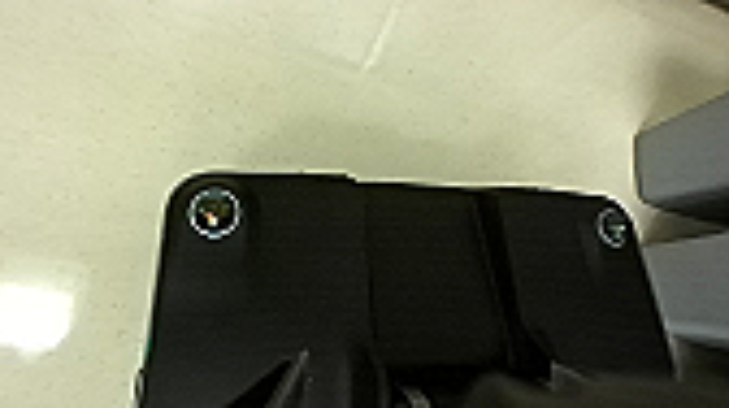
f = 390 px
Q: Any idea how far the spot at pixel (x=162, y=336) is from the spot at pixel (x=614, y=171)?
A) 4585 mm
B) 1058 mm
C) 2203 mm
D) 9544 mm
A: B)
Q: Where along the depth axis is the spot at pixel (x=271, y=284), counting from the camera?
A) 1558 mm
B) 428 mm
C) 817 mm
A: B)
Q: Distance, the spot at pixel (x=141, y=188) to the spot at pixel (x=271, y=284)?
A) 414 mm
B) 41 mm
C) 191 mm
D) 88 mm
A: A)
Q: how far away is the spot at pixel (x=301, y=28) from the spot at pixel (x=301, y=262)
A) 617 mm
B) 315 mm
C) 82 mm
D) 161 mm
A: A)
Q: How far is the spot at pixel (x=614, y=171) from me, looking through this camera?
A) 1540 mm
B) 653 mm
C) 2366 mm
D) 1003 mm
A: D)
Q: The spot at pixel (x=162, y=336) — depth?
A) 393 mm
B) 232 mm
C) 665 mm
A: A)
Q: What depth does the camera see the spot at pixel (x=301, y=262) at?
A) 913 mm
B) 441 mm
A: B)
